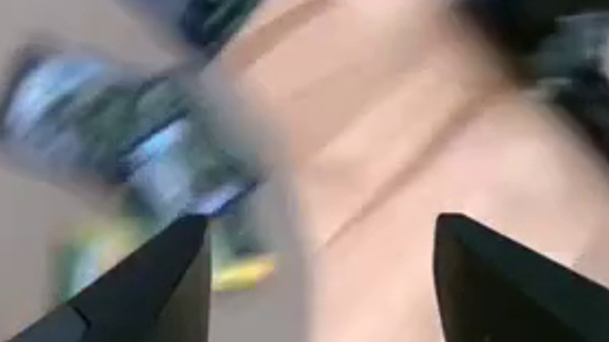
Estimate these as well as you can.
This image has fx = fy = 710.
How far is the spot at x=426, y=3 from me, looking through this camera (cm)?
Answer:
About 59.1 centimetres.
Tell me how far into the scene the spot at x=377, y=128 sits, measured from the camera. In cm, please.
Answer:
About 50.5 centimetres.
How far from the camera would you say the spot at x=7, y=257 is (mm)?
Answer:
About 348 millimetres.
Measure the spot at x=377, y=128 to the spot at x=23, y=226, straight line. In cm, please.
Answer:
About 25.2 centimetres.
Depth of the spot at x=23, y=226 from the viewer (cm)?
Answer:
About 35.7 centimetres.
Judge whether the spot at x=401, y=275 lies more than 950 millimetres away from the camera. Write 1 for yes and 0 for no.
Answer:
0
